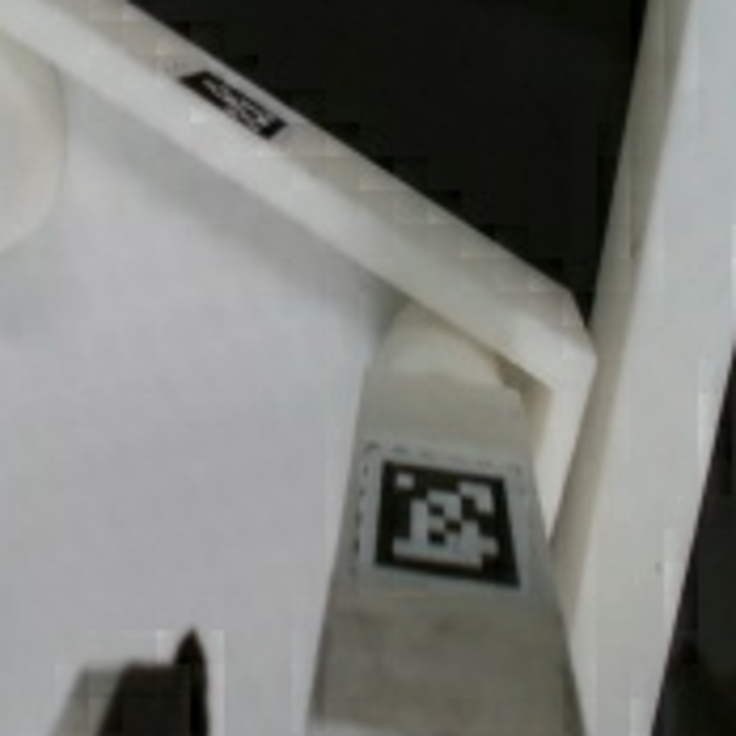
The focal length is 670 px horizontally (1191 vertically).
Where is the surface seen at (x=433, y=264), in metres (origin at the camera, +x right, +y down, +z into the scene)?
(0.013, -0.012, 0.132)

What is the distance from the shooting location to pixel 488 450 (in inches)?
4.53

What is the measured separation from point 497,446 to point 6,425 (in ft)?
0.44

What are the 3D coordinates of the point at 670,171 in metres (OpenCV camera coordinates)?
(0.055, -0.020, 0.120)

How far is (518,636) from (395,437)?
36 millimetres

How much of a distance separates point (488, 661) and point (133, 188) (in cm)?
11.9

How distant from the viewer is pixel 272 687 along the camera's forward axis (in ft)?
0.60

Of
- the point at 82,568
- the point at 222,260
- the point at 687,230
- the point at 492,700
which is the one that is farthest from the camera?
the point at 82,568

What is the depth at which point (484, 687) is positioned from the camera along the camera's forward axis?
79 millimetres

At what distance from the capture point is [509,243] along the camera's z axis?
0.15 metres

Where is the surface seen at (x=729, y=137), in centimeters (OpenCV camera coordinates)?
(6.5, -2.3, 11.7)

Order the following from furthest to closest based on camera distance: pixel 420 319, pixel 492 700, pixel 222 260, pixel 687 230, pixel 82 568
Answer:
pixel 82 568 → pixel 222 260 → pixel 420 319 → pixel 687 230 → pixel 492 700

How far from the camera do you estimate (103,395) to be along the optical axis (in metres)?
0.18

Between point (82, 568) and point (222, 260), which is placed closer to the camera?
point (222, 260)

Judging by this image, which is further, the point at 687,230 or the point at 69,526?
the point at 69,526

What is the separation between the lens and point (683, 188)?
0.12 meters

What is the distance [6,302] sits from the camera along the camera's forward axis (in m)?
0.17

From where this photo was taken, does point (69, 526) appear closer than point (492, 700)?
No

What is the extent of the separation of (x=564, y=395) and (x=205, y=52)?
9.2cm

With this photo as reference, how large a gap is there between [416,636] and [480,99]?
0.09 metres

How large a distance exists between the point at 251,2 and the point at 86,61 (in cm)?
3.7

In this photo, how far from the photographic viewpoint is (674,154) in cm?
11.9

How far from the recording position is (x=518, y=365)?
0.14 meters
